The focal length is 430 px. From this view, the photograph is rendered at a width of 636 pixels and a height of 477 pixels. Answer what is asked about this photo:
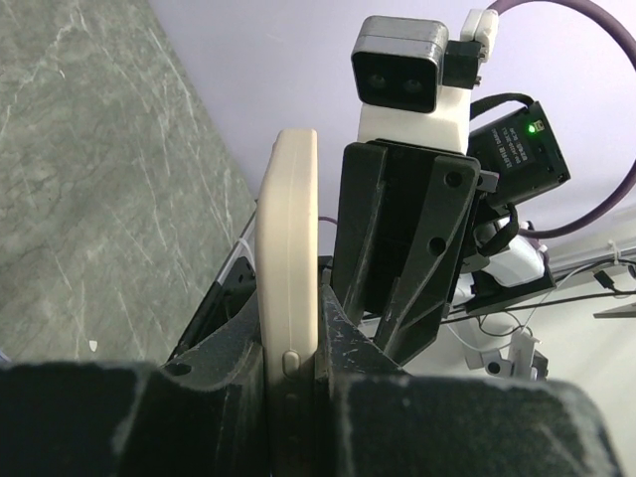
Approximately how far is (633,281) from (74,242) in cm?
84.3

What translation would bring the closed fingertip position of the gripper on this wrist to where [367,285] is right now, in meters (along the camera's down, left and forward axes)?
(0.008, -0.033, 0.089)

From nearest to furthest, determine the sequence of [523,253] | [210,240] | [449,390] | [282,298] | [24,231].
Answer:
[449,390]
[282,298]
[24,231]
[523,253]
[210,240]

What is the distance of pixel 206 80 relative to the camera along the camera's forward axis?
0.69m

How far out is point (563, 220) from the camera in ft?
2.59

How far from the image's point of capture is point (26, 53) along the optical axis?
0.38 m

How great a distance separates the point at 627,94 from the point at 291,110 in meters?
0.53

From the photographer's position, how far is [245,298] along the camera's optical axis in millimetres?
553

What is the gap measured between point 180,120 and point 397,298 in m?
0.50

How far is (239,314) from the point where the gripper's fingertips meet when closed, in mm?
43

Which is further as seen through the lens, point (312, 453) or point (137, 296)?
point (137, 296)

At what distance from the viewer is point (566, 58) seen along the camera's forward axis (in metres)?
0.63

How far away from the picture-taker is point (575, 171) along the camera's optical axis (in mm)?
735

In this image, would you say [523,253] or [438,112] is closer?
[438,112]

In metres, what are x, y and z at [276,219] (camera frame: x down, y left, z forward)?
(-0.004, 0.008, 0.082)

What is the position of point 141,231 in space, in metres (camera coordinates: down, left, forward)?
(-0.008, 0.187, 0.454)

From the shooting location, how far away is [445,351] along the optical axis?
1.10 m

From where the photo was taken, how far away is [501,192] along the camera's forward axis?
0.915 ft

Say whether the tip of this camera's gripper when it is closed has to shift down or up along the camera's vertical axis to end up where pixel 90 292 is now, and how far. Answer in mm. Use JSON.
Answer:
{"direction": "down", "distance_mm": 29}

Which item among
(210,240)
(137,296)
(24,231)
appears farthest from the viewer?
(210,240)

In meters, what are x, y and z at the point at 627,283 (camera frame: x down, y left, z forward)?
(0.078, -0.537, 0.737)

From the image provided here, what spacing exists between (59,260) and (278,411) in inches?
12.96

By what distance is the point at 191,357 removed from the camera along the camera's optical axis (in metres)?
0.08

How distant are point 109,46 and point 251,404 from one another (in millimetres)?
546

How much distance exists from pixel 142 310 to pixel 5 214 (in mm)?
148

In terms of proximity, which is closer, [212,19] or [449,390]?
[449,390]

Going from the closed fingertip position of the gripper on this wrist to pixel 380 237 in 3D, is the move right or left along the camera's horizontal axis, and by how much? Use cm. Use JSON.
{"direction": "right", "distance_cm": 4.0}
